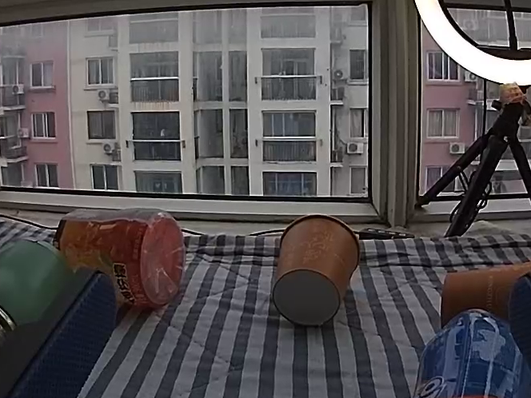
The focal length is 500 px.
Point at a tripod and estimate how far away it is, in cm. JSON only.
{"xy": [501, 138], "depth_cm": 58.1}
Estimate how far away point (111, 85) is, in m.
0.729
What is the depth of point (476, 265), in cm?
48.1
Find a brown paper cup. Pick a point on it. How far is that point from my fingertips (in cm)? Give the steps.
Where the fingertips would meet: pixel (314, 269), depth ≈ 12.9 cm
Brown paper cup: pixel (318, 254), depth ≈ 39.0 cm
Forward = object depth − fingertip depth = 39.0 − 12.9 = 26.1 cm
Right of the fingertips ≈ 0.6 cm
Down from the fingertips ≈ 6.1 cm
Total distance = √(forward² + right² + down²) = √(26.1² + 0.6² + 6.1²) = 26.8 cm
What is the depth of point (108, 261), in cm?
37.1
